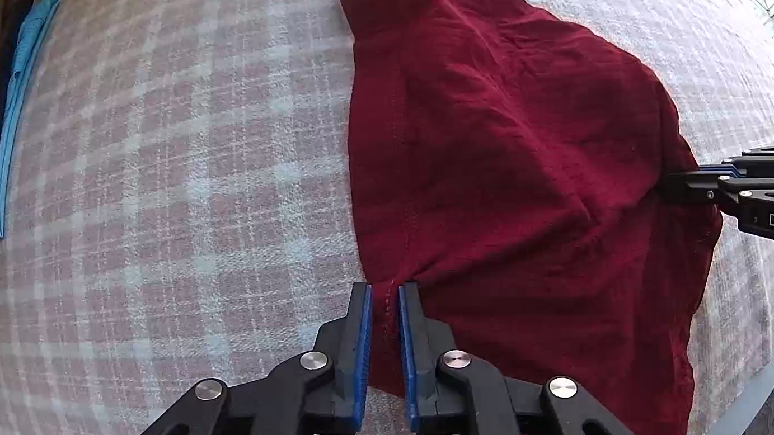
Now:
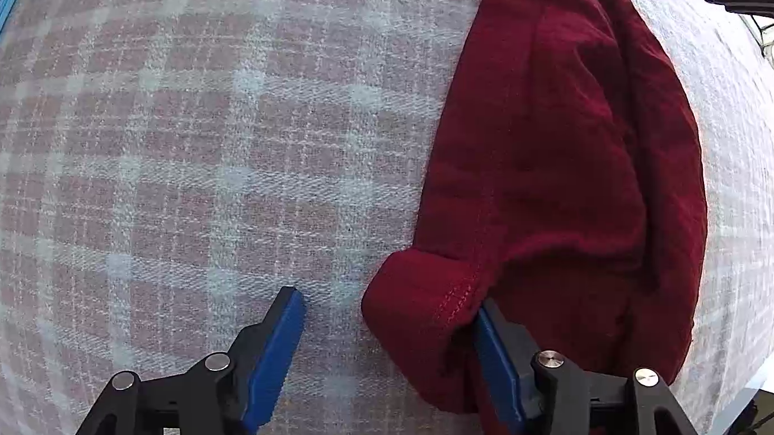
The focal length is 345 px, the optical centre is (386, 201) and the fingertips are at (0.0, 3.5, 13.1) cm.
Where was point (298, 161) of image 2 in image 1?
[248, 239]
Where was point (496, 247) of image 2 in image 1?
[421, 261]
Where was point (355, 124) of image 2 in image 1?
[284, 197]
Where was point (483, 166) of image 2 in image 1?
[394, 196]
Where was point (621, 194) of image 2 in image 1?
[519, 176]
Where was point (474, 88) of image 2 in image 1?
[366, 132]
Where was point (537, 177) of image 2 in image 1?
[438, 190]
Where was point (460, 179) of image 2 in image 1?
[377, 215]
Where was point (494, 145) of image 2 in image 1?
[397, 176]
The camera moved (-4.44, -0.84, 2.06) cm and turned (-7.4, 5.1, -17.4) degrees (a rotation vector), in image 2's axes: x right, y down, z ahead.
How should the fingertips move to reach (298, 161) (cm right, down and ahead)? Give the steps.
Same point in image 1: (248, 239)
Lens distortion: too large to triangulate
Estimated depth ~ 12.4 cm
Right of the camera ~ -3.3 cm
Down from the camera ~ -1.5 cm
Offset = (right, down, depth) - fingertips = (-3.3, -1.5, 12.4) - (0.0, 3.5, 13.1) = (-3.3, -5.0, -0.7) cm
Is that point where the fingertips would close? no
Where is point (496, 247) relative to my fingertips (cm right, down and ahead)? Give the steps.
Same point in image 1: (421, 261)
Lens distortion: small
Without the rotation = (421, 261) rotated by (7.4, -5.1, 17.4) degrees = (378, 219)
Shift in x = 378 - 496 = -118 px
Pixels from centre = 378 - 386 = -8 px
Depth = (focal length * move right - pixels from centre * move ahead) / shift = (345 * (-4.44) - (-8) * 2.06) / (-118) = (-1531.8 - (-16.48)) / (-118) = -1515.32 / (-118) = 12.8 cm
Right of the camera ~ 4.3 cm
Down from the camera ~ 1.8 cm
Offset = (right, down, depth) - fingertips = (4.3, 1.8, 12.8) - (0.0, 3.5, 13.1) = (4.3, -1.7, -0.3) cm
Is that point where the fingertips would close? maybe
